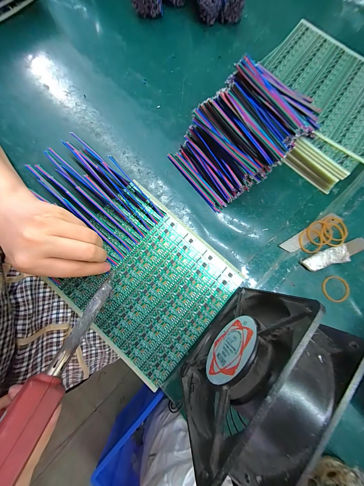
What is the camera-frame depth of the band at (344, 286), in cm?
22.8
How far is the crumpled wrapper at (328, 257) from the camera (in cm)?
23.2
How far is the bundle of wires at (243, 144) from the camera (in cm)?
21.9
